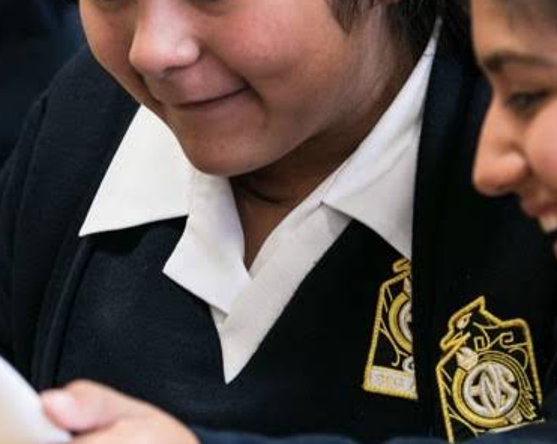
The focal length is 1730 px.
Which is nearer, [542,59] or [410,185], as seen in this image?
[542,59]

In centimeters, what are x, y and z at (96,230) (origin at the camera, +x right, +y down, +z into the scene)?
(-15, 1, 140)

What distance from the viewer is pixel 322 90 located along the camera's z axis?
129cm

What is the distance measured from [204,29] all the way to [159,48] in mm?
37

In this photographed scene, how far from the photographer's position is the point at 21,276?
144cm

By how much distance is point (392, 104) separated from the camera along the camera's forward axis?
4.43 ft

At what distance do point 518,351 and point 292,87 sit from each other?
26cm

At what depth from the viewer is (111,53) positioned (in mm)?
1311

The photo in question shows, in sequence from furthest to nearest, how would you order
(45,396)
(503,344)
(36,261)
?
(36,261) → (503,344) → (45,396)

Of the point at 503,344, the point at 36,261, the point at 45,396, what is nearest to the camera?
the point at 45,396

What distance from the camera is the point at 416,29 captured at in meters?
1.37

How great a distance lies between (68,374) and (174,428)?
44 cm

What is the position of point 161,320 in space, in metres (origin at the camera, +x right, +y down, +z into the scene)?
(-0.09, 0.08, 1.35)

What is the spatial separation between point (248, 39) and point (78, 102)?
313mm

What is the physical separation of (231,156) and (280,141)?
4cm

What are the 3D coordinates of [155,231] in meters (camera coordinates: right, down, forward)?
(-0.10, 0.01, 1.40)

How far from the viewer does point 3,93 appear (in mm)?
1911

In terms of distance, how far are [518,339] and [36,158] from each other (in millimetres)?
485

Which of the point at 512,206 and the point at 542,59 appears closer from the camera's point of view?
the point at 542,59

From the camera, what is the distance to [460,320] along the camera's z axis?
1.22 m

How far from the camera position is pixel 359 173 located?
132 cm

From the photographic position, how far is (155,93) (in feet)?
4.26
